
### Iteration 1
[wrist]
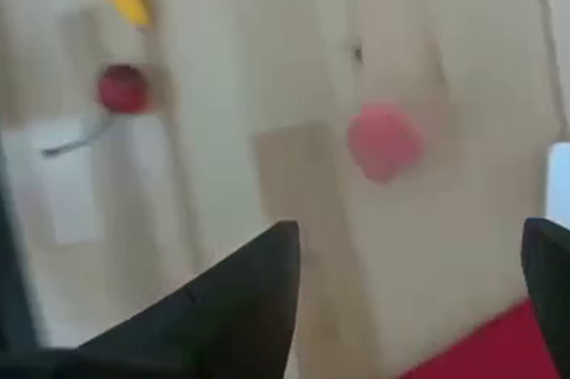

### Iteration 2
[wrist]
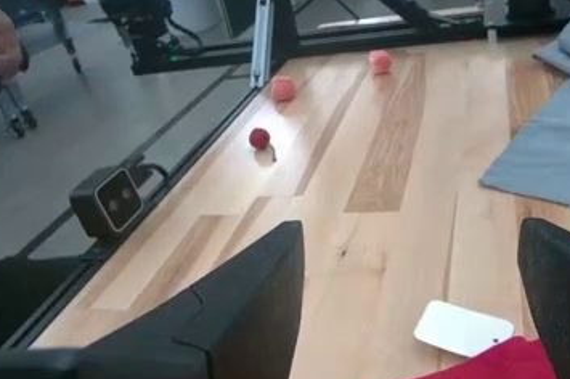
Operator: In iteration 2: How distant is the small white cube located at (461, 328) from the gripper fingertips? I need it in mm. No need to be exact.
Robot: 206 mm.
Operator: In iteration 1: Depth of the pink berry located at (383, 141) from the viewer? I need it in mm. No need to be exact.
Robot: 219 mm.
